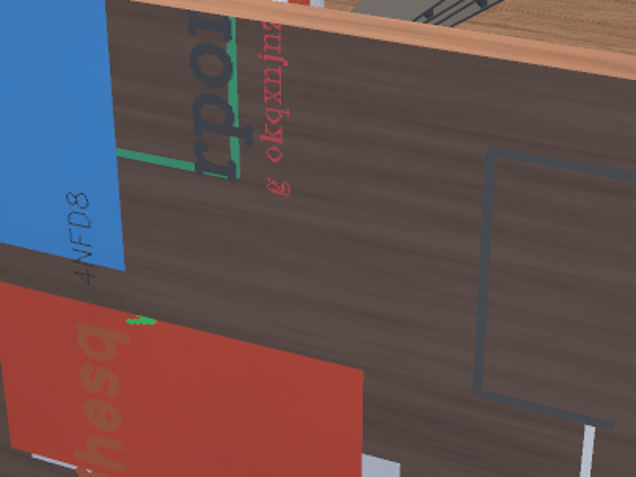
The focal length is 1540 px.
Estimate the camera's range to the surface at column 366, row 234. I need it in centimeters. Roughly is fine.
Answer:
60
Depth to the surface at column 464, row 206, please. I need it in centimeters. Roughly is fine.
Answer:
58
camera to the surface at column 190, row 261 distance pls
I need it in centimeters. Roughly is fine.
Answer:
64
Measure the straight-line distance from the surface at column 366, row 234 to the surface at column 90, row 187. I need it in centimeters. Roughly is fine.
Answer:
12
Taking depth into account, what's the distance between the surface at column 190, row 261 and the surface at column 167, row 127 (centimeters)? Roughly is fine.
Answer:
6
